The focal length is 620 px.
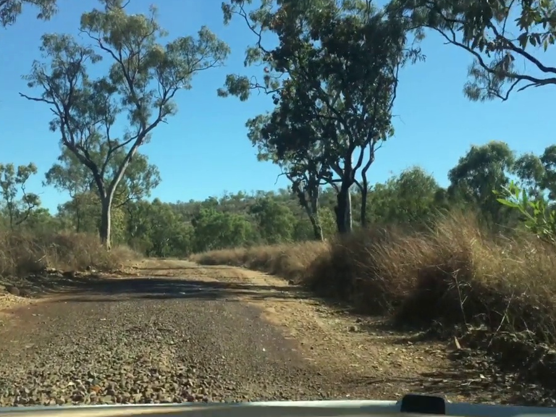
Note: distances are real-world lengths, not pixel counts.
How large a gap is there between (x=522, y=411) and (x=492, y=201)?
1385cm

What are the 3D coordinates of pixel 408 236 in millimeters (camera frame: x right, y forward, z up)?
(2626, 12657, -562)

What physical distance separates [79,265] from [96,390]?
61.6ft

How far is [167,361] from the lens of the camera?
279 inches

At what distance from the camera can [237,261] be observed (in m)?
45.6

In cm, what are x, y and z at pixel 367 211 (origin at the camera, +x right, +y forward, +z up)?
(500, 3477, -17)

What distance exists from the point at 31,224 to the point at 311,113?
1806 cm

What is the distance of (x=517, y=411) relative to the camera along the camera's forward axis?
3.84m

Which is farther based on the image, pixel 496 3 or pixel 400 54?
pixel 400 54

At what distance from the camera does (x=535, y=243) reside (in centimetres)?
893

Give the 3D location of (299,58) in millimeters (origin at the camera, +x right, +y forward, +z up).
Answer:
(780, 22885, 5525)

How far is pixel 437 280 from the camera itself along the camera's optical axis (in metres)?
9.90

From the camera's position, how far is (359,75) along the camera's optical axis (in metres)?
21.3

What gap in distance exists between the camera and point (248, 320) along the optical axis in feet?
34.6

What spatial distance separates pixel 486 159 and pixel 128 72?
18710mm

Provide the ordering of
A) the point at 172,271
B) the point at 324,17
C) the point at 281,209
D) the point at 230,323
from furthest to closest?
the point at 281,209, the point at 172,271, the point at 324,17, the point at 230,323

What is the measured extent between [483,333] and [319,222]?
2727 cm

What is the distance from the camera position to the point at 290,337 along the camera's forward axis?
30.0 feet

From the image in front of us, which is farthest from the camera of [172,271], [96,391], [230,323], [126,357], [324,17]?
[172,271]

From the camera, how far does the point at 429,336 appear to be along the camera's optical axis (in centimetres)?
916

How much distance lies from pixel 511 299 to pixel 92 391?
17.1 ft

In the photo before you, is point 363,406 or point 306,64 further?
point 306,64

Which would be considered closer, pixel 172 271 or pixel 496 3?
pixel 496 3
